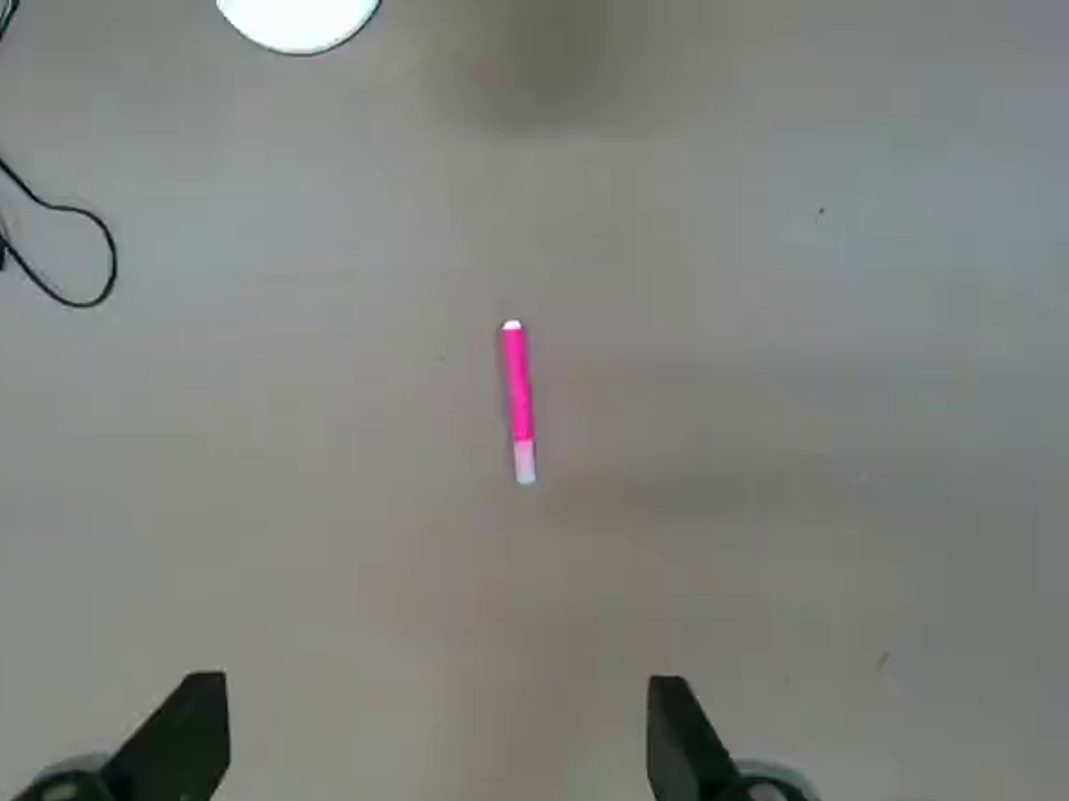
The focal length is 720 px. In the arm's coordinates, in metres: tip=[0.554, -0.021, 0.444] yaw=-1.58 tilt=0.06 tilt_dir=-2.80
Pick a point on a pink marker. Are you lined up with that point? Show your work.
Pink marker: at (511, 332)
Where the gripper would land: (468, 418)
Error right in the picture ≈ 0.034 m
Error up in the picture ≈ 0.070 m
Picture right, in the arm's axes = (cos(yaw), sin(yaw)) = (cos(-1.58), sin(-1.58)) = (-0.009, -1.000)
Picture up, in the arm's axes = (-sin(yaw), cos(yaw)) = (1.000, -0.009)
Move = error right * picture right + error up * picture up = 0.034 * (-0.009, -1.000) + 0.070 * (1.000, -0.009) = (0.070, -0.035) m
Target = tip + move = (0.554, -0.021) + (0.070, -0.035) = (0.624, -0.056) m
Length of the move = sqrt(0.070^2 + (-0.035)^2) = 0.078 m
Lined up (within 0.02 m)? 0.078 >= 0.02, so no
